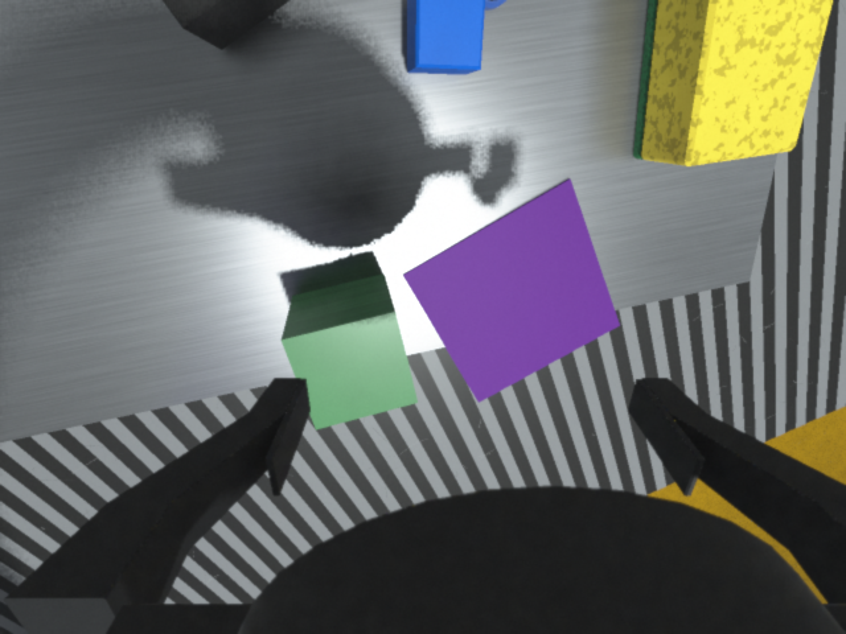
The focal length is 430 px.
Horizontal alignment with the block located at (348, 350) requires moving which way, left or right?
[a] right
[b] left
[b]
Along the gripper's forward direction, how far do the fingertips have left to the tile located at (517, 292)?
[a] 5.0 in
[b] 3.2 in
[a]
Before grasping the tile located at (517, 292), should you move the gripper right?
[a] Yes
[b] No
[a]
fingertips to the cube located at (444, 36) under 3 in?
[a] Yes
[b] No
[b]
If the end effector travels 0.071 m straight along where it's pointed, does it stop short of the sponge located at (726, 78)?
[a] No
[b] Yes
[b]
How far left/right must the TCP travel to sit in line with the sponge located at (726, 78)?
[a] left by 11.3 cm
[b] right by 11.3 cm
[b]
